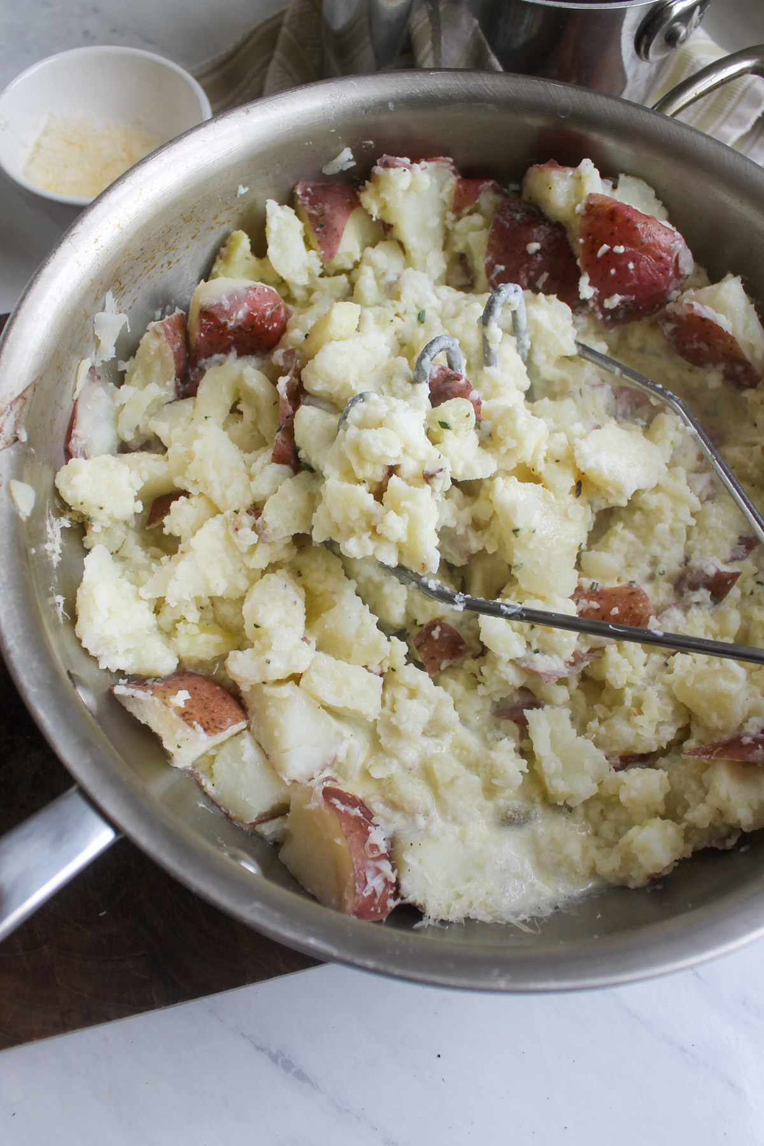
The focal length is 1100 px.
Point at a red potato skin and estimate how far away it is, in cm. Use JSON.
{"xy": [631, 265], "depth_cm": 37.1}
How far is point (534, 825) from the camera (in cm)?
34.5
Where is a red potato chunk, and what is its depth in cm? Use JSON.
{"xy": [183, 713], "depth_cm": 32.6}
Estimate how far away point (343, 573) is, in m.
0.35
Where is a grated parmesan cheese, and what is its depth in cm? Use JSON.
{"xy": [85, 154], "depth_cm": 47.1}
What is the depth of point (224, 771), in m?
0.34
